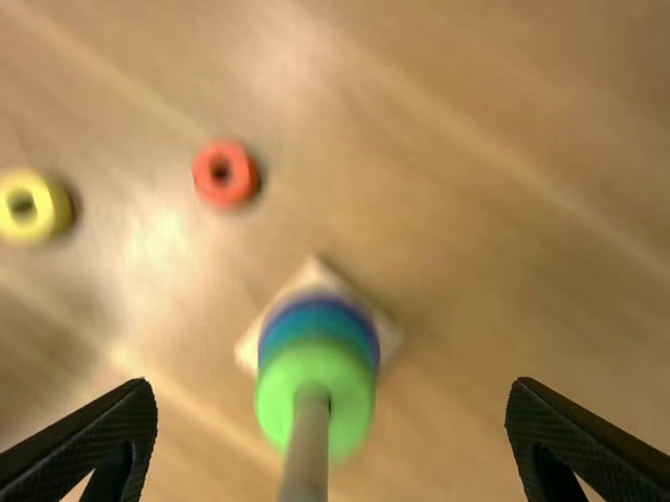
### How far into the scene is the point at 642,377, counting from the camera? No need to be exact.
29 centimetres

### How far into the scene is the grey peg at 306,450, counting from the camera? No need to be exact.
13 centimetres

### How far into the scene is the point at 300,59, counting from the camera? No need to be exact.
28 centimetres

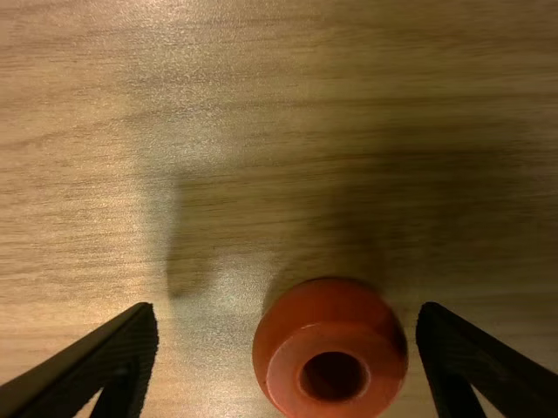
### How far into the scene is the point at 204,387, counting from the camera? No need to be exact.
12 centimetres

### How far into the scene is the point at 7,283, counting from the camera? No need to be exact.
10 centimetres

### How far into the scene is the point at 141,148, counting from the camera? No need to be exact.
9 centimetres

